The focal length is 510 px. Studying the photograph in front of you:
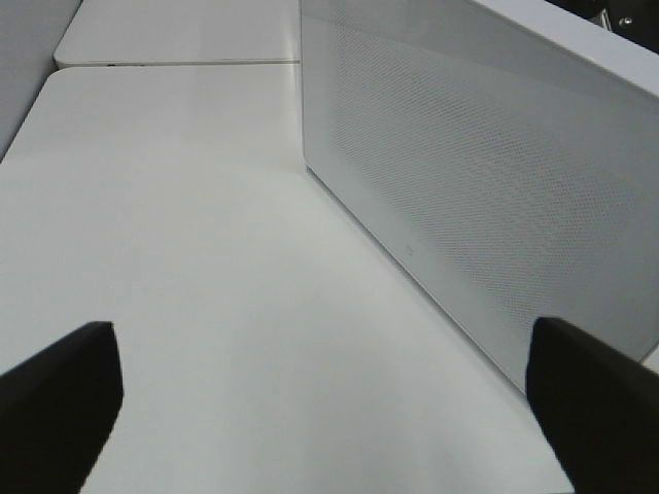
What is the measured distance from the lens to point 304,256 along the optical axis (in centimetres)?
45.5

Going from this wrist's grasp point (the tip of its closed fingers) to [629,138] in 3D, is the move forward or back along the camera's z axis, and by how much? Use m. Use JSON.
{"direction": "forward", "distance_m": 0.097}

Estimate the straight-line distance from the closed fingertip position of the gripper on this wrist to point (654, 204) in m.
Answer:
0.177

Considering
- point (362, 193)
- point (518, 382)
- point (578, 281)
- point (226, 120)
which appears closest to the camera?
point (578, 281)

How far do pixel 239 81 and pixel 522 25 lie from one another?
455mm

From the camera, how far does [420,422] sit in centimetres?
35.6

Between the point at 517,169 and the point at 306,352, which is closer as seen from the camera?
the point at 517,169

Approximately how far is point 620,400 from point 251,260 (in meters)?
0.382

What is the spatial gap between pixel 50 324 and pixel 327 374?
0.227m

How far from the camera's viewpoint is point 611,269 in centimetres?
25.3

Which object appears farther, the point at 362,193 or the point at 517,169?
the point at 362,193

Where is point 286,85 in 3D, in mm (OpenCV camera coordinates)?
(-51, -172, 631)

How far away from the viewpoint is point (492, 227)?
0.316 metres

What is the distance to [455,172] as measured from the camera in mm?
324

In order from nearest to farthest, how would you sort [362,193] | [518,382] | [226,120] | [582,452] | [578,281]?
1. [582,452]
2. [578,281]
3. [518,382]
4. [362,193]
5. [226,120]

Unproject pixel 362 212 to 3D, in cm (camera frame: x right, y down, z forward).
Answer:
(3.2, -1.1, 46.4)

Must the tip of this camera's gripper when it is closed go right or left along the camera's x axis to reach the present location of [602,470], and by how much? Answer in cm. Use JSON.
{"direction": "right", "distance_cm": 5.1}

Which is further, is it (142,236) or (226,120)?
(226,120)

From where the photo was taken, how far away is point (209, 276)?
0.441 m

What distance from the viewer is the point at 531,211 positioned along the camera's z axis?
0.282 m

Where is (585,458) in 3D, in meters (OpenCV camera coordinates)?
(0.050, 0.045, 0.100)

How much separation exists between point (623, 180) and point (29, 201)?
0.507 metres

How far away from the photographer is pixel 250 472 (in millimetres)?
336

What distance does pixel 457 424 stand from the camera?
35.5cm

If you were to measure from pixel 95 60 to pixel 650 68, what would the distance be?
0.652m

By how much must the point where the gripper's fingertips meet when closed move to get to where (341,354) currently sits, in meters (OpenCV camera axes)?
(0.011, 0.068, 0.270)

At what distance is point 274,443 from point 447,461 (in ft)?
0.381
